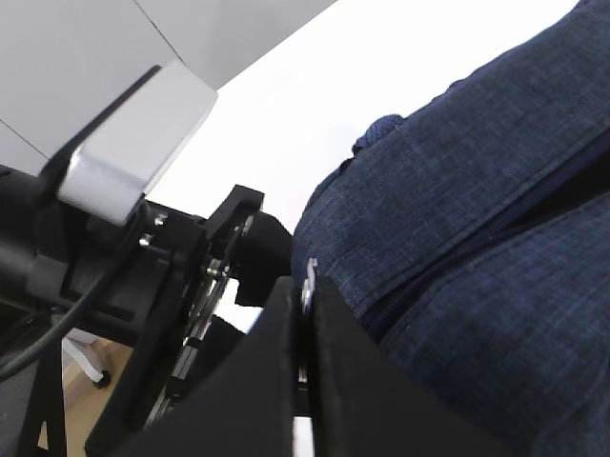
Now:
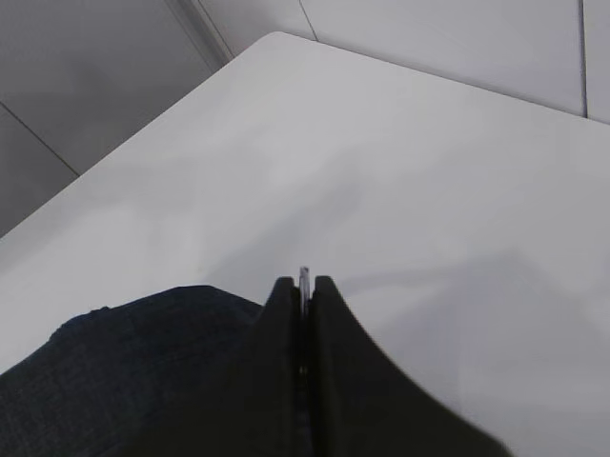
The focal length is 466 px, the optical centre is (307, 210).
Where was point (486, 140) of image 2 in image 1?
out of view
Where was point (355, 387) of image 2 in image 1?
on the gripper
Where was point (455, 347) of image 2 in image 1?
out of view
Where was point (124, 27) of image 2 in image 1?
out of view
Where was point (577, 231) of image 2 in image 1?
out of view
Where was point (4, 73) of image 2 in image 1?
out of view
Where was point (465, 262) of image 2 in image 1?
out of view
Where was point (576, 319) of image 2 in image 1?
out of view
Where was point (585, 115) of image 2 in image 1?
out of view
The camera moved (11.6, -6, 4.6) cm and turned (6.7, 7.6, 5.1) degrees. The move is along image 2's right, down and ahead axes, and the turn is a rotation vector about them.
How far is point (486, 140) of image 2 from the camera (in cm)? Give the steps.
Match in image 1: out of view, so can't triangulate
Depth by eye ≈ 39.5 cm
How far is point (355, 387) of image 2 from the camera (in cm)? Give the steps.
Match in image 1: it moves with the camera, so can't triangulate
Depth by eye ≈ 7.3 cm
